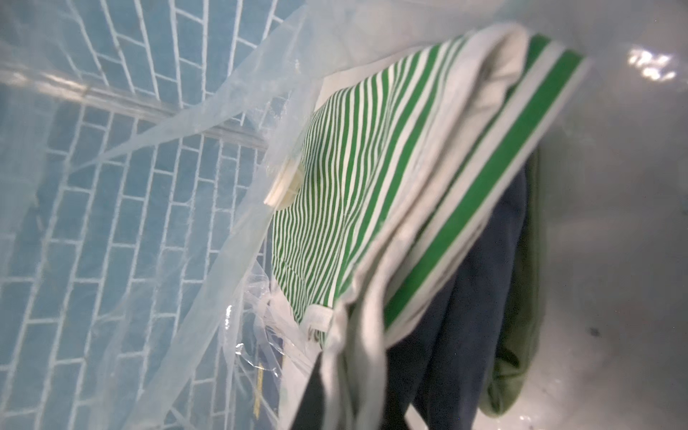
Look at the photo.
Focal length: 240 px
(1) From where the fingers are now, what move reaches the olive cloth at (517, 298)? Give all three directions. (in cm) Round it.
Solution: Right 8 cm, up 1 cm, forward 2 cm
